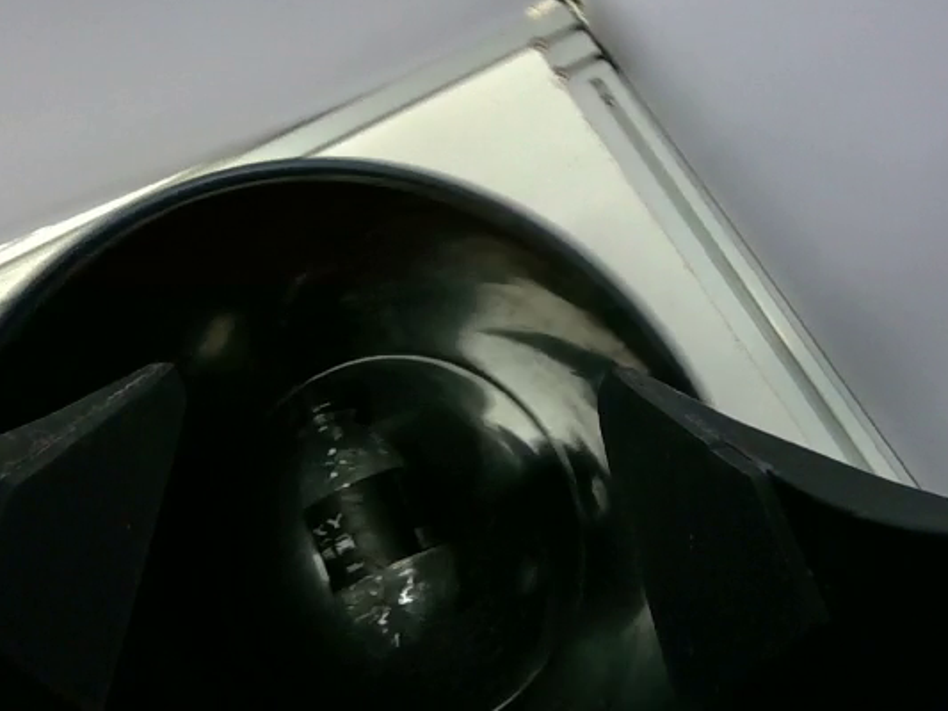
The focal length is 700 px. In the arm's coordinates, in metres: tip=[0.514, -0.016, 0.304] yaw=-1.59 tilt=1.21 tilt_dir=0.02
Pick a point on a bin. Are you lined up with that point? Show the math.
Bin: at (269, 189)
Spot straight below the gripper: (440, 484)
Error right in the image ≈ -0.041 m
Error up in the image ≈ 0.072 m
Image right, in the arm's axes = (cos(yaw), sin(yaw)) = (cos(-1.59), sin(-1.59)) = (-0.019, -1.000)
Image up, in the arm's axes = (-sin(yaw), cos(yaw)) = (1.000, -0.019)
Move = error right × image right + error up × image up = -0.041 × (-0.019, -1.000) + 0.072 × (1.000, -0.019) = (0.073, 0.040) m
Target = tip + move = (0.514, -0.016) + (0.073, 0.040) = (0.587, 0.024) m
Length of the move = √(0.073² + 0.040²) = 0.083 m
Lined up (within 0.02 m)? 0.083 ≥ 0.02, so no
